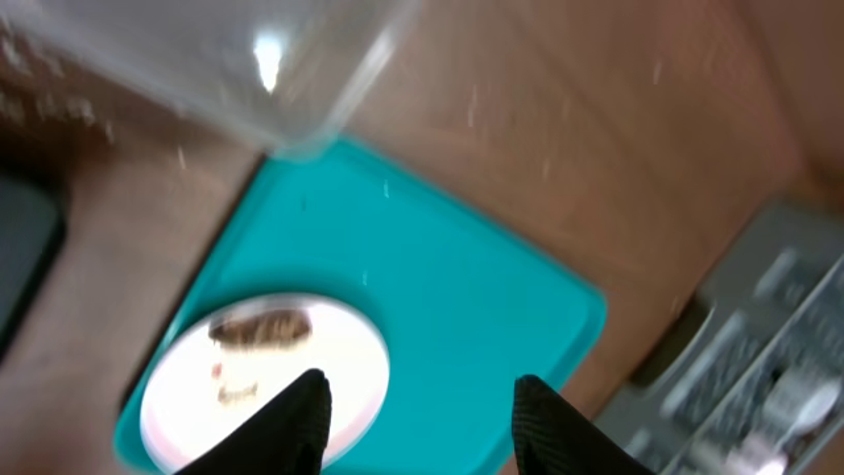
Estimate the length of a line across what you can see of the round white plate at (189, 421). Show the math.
Physical size ≈ 18.4 cm
Opposite edges: (146, 386), (388, 377)
Size in the image = sqrt((388 - 146)^2 + (386 - 377)^2) = 242 px
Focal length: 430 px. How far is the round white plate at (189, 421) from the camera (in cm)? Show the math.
Distance from the camera = focal length * physical size / size in the image = 430 * 18.4 / 242 = 32.7 cm
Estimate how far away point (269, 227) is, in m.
0.298
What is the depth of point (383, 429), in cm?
43.1
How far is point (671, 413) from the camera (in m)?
0.539
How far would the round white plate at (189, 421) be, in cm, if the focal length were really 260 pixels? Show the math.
Distance from the camera = focal length * physical size / size in the image = 260 * 18.4 / 242 = 19.8 cm
